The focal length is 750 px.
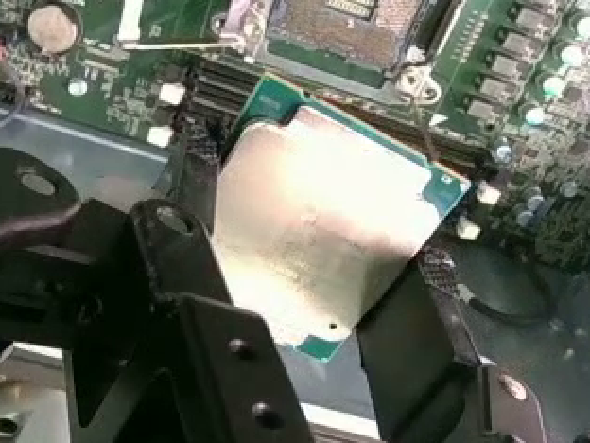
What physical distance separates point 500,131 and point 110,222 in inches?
10.22

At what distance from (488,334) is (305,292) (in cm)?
18.6

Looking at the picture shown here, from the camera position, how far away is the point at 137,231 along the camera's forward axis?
0.11 metres

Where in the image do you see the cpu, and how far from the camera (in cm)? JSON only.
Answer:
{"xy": [316, 228], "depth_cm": 14.6}

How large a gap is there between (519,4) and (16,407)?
338 millimetres

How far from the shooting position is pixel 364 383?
0.26 meters

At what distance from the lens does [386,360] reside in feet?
0.48

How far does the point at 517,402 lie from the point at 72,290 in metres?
0.07

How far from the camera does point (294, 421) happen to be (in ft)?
0.26

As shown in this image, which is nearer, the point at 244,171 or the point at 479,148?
the point at 244,171

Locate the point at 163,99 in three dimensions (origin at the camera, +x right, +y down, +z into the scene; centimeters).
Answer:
(-5.5, -5.0, 31.2)

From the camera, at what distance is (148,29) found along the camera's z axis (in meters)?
0.32

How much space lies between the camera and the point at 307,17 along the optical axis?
311 mm

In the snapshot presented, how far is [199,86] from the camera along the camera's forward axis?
324 millimetres

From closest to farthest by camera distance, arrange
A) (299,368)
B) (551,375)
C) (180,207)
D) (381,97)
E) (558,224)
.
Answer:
(180,207)
(299,368)
(551,375)
(381,97)
(558,224)

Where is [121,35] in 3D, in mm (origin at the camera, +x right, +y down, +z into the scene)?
(-61, -65, 265)

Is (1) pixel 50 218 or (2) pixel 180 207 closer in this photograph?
(1) pixel 50 218

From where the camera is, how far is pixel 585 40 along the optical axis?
322 mm
